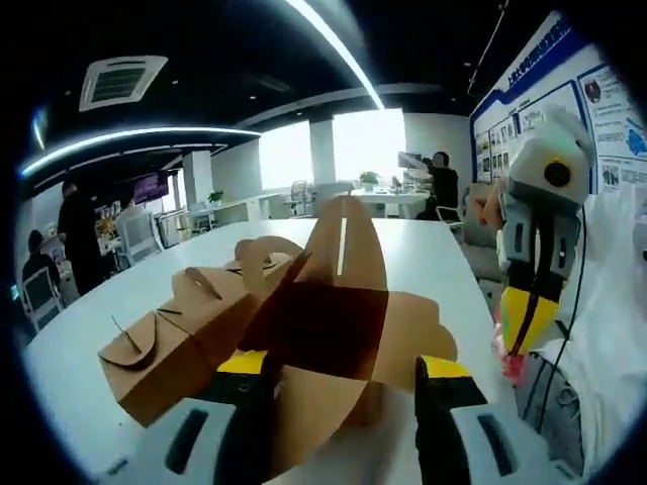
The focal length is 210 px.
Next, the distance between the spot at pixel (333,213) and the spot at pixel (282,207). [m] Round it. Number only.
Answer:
4.9
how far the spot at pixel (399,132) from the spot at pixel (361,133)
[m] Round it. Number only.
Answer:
0.8
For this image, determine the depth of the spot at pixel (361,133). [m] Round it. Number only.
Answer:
3.8
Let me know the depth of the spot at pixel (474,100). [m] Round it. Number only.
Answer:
2.4
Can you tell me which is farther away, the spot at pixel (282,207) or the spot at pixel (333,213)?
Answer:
spot at pixel (282,207)
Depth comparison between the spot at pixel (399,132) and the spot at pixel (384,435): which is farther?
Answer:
spot at pixel (399,132)
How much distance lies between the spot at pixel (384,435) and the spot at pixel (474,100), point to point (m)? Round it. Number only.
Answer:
4.5
